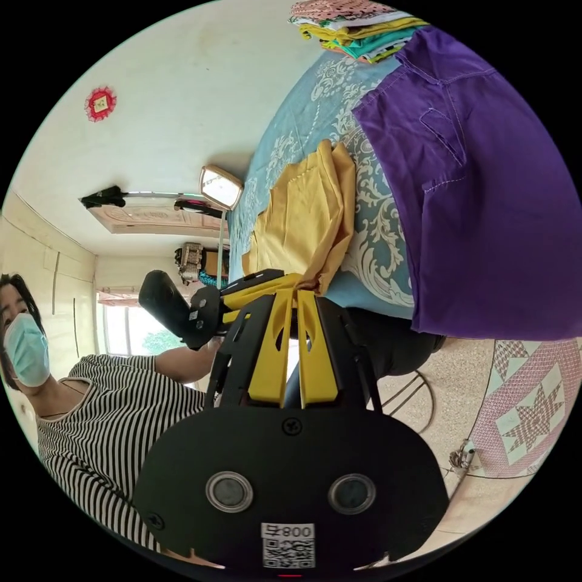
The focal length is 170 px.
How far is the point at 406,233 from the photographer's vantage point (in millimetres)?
149

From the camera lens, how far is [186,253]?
2.48 metres

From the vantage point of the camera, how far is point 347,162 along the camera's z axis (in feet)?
0.78

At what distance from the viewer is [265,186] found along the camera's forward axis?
694 mm

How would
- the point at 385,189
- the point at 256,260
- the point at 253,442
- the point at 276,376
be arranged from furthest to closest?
the point at 256,260 → the point at 385,189 → the point at 276,376 → the point at 253,442

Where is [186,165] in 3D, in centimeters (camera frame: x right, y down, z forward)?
(-80.5, -100.4, 93.4)

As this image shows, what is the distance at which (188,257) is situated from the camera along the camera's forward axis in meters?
2.49

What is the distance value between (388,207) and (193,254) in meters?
3.00

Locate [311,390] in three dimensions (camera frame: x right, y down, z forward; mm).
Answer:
(8, 37, 62)

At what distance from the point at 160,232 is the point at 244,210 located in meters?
1.93

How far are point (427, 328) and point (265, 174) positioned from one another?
34.96 inches

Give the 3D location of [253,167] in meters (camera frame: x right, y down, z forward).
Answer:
(-0.240, -0.831, 0.906)

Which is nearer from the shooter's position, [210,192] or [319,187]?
[319,187]

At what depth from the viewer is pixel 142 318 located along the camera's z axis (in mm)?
2869

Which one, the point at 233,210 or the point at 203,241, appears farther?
the point at 203,241

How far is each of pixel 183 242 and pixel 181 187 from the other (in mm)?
1540

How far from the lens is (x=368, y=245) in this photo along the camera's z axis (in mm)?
226

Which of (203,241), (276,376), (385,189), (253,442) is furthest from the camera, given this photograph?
(203,241)

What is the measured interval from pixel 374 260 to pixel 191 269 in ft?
9.65

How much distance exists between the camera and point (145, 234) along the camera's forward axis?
6.234 ft

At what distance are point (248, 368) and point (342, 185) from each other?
0.30m

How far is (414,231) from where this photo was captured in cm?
14.0

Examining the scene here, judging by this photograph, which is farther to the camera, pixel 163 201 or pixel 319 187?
pixel 163 201
